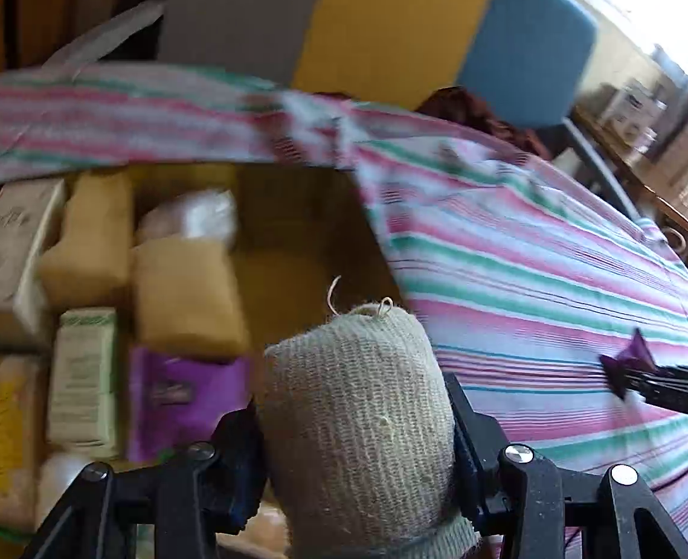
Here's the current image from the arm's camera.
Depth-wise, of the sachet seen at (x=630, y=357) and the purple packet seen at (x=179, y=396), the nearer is the purple packet.
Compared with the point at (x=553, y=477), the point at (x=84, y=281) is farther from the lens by 9.9cm.
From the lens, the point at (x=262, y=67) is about 77.1cm away.
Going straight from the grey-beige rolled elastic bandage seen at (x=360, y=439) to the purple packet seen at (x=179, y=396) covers 10.9cm.
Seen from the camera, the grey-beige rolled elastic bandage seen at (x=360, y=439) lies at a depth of 7.7cm.
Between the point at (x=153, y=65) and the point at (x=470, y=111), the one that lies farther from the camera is the point at (x=470, y=111).
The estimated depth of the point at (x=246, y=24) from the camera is 69.5cm.
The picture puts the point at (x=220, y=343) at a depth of 17.7cm.
